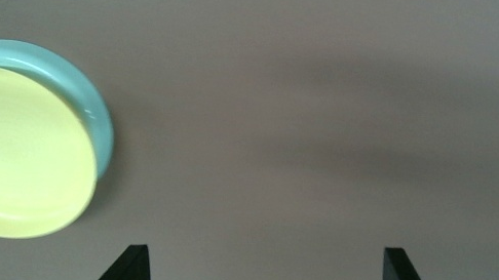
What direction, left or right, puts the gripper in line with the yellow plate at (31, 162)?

left

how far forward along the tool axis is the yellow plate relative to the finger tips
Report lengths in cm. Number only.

23.4

